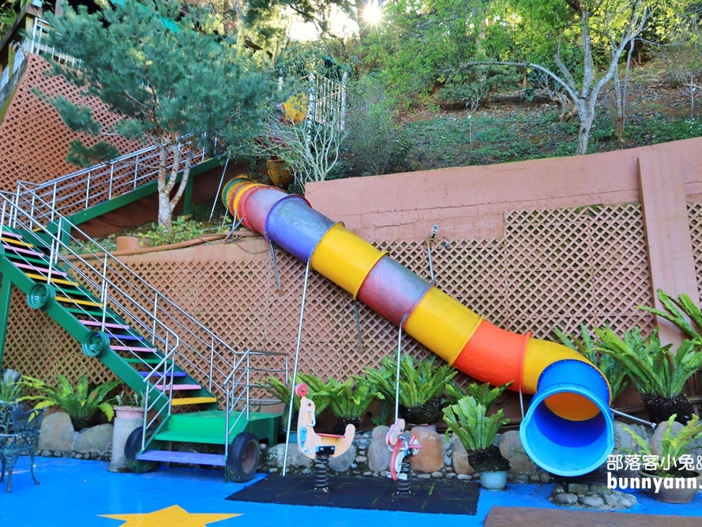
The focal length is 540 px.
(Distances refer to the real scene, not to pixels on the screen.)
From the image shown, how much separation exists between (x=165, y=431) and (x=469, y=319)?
4040 millimetres

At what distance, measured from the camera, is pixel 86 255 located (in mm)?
9348

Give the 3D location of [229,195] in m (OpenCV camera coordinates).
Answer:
(-2.08, -1.16, 9.28)

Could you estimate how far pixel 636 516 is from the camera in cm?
445

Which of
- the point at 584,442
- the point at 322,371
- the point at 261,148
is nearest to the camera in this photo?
the point at 584,442

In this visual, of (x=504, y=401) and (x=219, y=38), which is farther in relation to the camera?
(x=219, y=38)

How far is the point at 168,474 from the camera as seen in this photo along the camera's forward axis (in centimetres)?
668

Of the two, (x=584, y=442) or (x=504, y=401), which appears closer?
(x=584, y=442)

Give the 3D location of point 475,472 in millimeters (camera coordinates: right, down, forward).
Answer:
(1417, 2375, 6083)

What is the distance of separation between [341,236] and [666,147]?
4460 mm

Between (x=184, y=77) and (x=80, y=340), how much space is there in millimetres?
4578

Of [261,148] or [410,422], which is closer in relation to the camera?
[410,422]

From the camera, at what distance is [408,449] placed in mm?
5434

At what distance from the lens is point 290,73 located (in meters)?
12.4

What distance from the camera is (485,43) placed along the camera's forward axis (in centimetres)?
1264

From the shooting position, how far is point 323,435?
5.75 metres

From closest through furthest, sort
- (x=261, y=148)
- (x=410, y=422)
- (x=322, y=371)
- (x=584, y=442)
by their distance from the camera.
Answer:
(x=584, y=442), (x=410, y=422), (x=322, y=371), (x=261, y=148)

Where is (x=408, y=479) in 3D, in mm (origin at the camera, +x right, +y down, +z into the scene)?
(594, 2227, 5531)

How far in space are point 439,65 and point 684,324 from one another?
8024mm

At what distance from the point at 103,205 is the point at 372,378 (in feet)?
24.0

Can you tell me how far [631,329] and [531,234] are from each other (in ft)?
5.80

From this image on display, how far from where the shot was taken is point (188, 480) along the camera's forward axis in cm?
635

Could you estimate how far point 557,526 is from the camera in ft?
13.8
